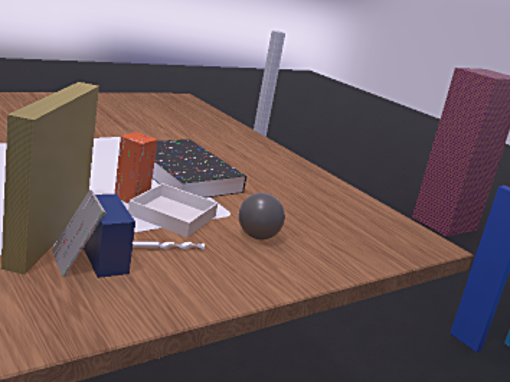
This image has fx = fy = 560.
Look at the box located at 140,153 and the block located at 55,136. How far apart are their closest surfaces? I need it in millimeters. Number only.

60

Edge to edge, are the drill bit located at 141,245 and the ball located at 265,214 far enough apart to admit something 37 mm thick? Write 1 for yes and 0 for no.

1

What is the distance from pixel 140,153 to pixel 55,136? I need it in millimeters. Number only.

190

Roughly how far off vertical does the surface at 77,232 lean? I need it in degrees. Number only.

27

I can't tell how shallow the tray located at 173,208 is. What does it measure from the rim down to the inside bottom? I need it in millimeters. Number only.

21

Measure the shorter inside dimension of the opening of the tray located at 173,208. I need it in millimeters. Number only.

85

